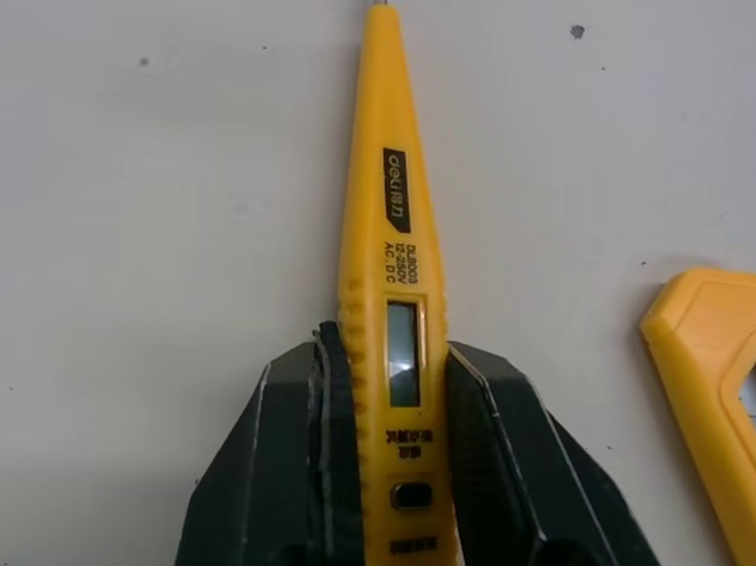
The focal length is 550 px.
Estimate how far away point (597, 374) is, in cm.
11.1
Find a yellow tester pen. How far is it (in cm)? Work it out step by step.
Position in the image: (391, 267)
Opposite edges: (341, 332), (446, 325)
Apparent span = √((446 − 341)² + (332 − 325)²) = 105 px
Actual span ≈ 1.8 cm
Distance from the camera = focal length × actual span ÷ apparent span = 550 × 1.8 ÷ 105 = 9.4 cm
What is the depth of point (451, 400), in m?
0.087
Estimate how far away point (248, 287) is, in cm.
11.3
